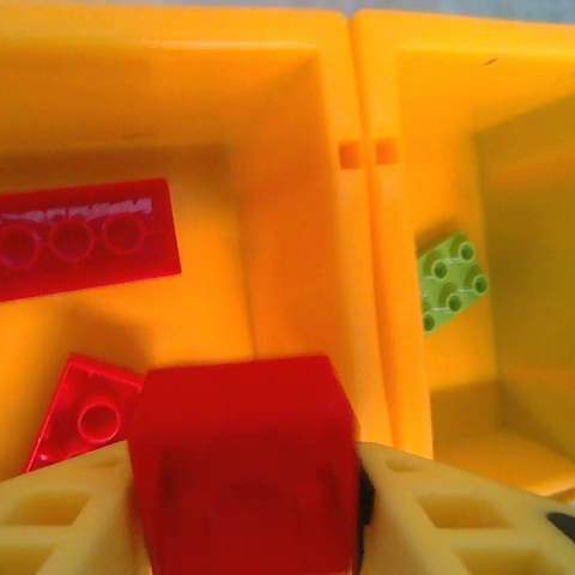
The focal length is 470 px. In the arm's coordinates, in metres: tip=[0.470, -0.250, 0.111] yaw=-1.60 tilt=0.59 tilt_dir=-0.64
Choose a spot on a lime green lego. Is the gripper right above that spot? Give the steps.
Lime green lego: at (454, 282)
Where the gripper would land: (254, 463)
Gap right in the picture ≈ 0.120 m
Gap up in the picture ≈ 0.041 m
Picture right, in the arm's axes = (cos(yaw), sin(yaw)) = (cos(-1.60), sin(-1.60)) = (-0.029, -1.000)
Picture up, in the arm's axes = (-sin(yaw), cos(yaw)) = (1.000, -0.029)
Move = gap right × picture right + gap up × picture up = 0.120 × (-0.029, -1.000) + 0.041 × (1.000, -0.029) = (0.038, -0.121) m
Target = tip + move = (0.470, -0.250) + (0.038, -0.121) = (0.508, -0.371) m
Distance to move = √(0.038² + (-0.121)²) = 0.127 m
Lined up (within 0.02 m)? 0.127 ≥ 0.02, so no
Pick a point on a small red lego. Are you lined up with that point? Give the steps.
Small red lego: at (95, 398)
Where the gripper would land: (254, 463)
Gap right in the picture ≈ -0.027 m
Gap up in the picture ≈ 0.001 m
Picture right, in the arm's axes = (cos(yaw), sin(yaw)) = (cos(-1.60), sin(-1.60)) = (-0.029, -1.000)
Picture up, in the arm's axes = (-sin(yaw), cos(yaw)) = (1.000, -0.029)
Move = gap right × picture right + gap up × picture up = -0.027 × (-0.029, -1.000) + 0.001 × (1.000, -0.029) = (0.002, 0.027) m
Target = tip + move = (0.470, -0.250) + (0.002, 0.027) = (0.472, -0.223) m
Distance to move = √(0.002² + 0.027²) = 0.027 m
Lined up (within 0.02 m)? 0.027 ≥ 0.02, so no
